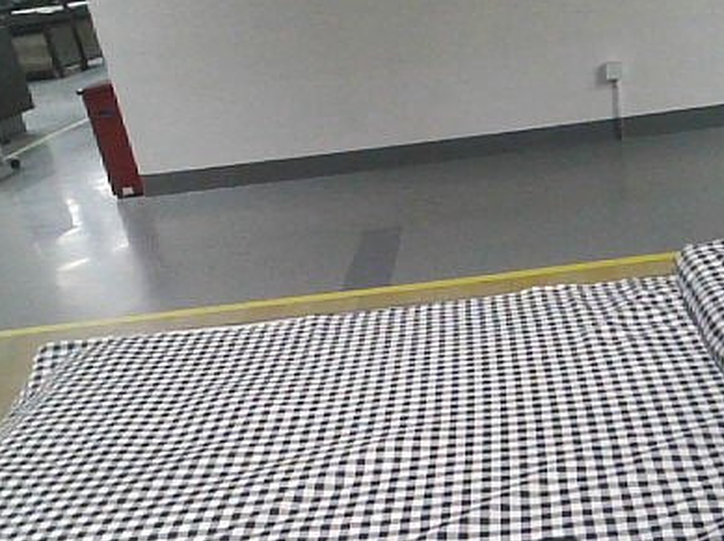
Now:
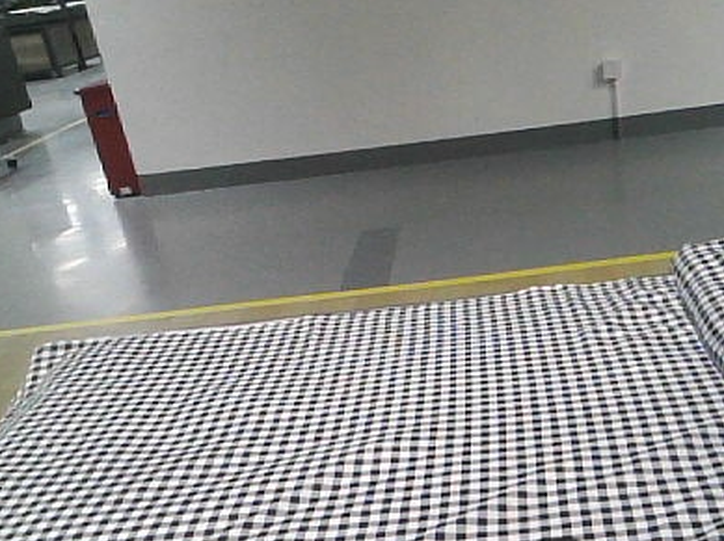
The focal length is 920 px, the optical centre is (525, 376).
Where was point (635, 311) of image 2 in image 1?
[637, 311]
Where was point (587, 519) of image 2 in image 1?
[589, 519]
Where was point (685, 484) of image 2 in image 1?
[687, 483]
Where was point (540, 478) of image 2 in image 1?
[542, 478]
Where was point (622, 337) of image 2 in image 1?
[624, 337]
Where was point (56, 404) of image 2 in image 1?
[59, 404]
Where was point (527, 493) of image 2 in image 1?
[529, 493]
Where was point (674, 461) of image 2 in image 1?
[676, 461]
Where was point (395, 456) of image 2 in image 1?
[398, 456]
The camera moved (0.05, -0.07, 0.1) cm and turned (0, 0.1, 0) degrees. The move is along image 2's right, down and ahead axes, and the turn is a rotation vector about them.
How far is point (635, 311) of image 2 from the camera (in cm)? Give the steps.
In image 1: (637, 311)
Lens distortion: small
Corrected for the turn = (637, 311) rotated by (0, -0.1, 0) degrees = (635, 311)
Disparity in x = 635 − 635 = 0 px, too small to triangulate
Depth ≈ 137.6 cm
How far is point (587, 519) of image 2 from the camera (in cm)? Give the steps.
In image 1: (589, 519)
Lens distortion: small
Corrected for the turn = (589, 519) rotated by (0, -0.1, 0) degrees = (587, 519)
Disparity in x = 587 − 587 = 0 px, too small to triangulate
Depth ≈ 91.1 cm
